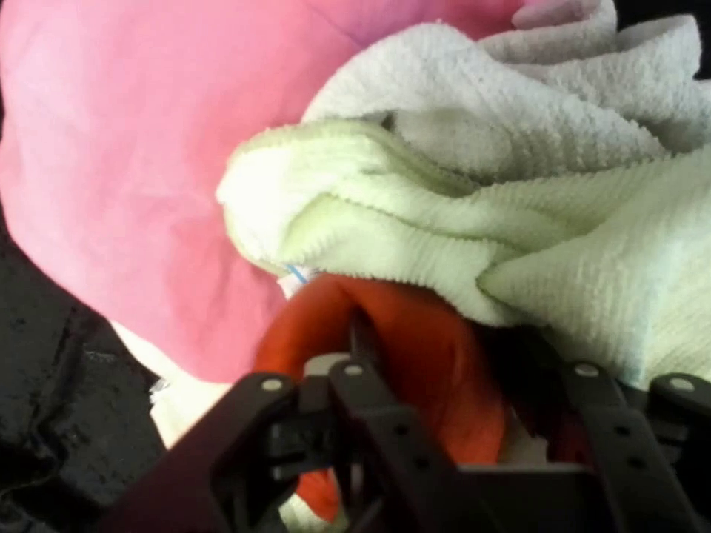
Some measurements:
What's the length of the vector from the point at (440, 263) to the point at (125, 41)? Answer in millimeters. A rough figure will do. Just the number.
105
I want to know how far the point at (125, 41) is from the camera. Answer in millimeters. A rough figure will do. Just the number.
147
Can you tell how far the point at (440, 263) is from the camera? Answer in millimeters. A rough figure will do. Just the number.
141
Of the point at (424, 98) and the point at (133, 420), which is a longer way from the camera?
point at (133, 420)
